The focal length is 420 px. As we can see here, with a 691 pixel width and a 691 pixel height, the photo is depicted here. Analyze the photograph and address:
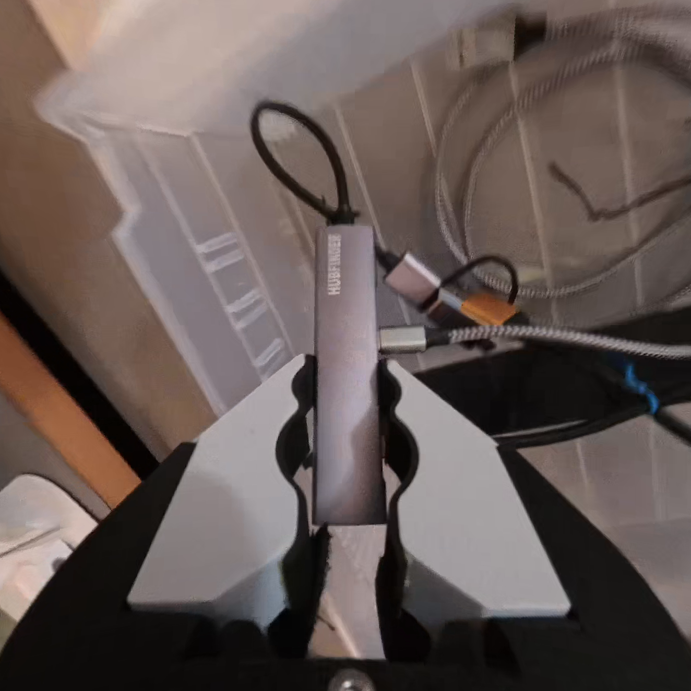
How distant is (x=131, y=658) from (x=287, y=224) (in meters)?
0.20

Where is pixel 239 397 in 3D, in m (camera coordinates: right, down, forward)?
(-0.040, 0.022, 0.158)

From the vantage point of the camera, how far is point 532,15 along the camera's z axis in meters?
0.17

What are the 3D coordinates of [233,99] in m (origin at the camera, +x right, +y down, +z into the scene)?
(-0.040, -0.085, 0.166)

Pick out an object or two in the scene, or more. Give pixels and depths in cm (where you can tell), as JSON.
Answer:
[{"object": "blue tie", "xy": [637, 385]}, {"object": "silver braided cable", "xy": [573, 336]}, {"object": "slim grey hub", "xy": [344, 293], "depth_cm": 15.0}, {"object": "clear plastic bin", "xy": [225, 250]}]

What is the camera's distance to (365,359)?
0.14 m

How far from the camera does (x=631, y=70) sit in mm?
171

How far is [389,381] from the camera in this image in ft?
0.40

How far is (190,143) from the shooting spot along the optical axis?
0.17 meters

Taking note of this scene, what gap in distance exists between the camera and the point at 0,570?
33.4 centimetres

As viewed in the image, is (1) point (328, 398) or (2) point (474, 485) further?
(1) point (328, 398)

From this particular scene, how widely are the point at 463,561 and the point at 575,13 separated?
0.20 metres

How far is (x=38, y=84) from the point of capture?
233 millimetres

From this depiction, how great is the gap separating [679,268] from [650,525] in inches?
5.83

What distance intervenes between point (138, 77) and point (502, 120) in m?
0.13

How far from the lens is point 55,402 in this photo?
0.915ft
